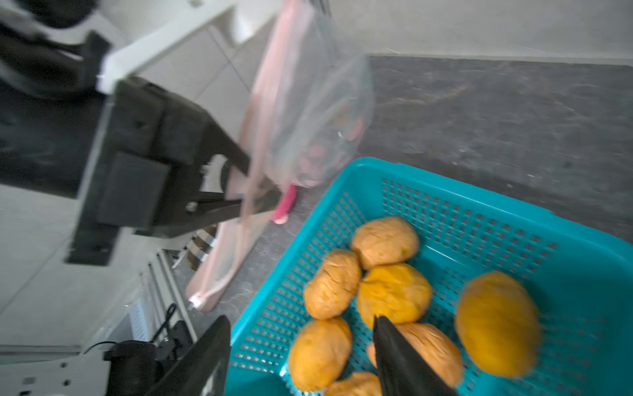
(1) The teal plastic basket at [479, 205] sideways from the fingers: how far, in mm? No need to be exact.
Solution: 167 millimeters right
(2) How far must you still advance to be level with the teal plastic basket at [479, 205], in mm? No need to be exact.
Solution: Roughly 127 millimeters
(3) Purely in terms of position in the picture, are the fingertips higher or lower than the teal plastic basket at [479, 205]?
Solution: Lower
